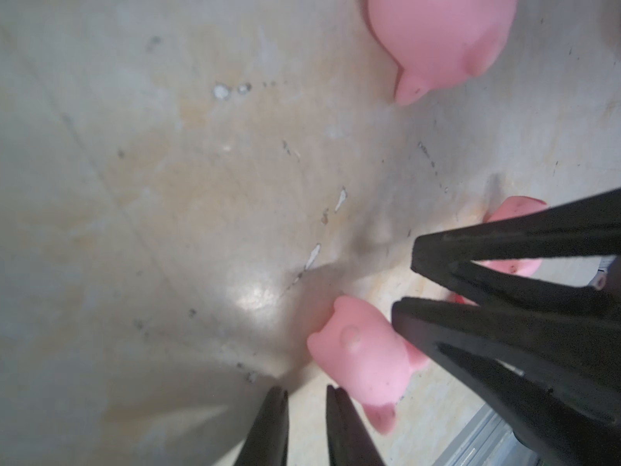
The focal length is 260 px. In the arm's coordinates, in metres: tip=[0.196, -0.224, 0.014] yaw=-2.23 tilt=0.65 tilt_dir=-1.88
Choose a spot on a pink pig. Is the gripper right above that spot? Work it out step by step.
Pink pig: at (369, 360)
Spot straight below the gripper: (294, 387)
Gap right in the image ~ 0.013 m
Gap up in the image ~ 0.019 m
Image right, in the arm's axes = (cos(yaw), sin(yaw)) = (cos(-2.23), sin(-2.23)) = (-0.612, -0.790)
Image up, in the arm's axes = (-sin(yaw), cos(yaw)) = (0.790, -0.612)
Move = gap right * image right + gap up * image up = 0.013 * (-0.612, -0.790) + 0.019 * (0.790, -0.612) = (0.007, -0.022) m
Goal = tip + move = (0.196, -0.224) + (0.007, -0.022) = (0.203, -0.246) m
Distance to move = sqrt(0.007**2 + (-0.022)**2) = 0.023 m
Lined up (within 0.02 m)? 0.023 >= 0.02, so no
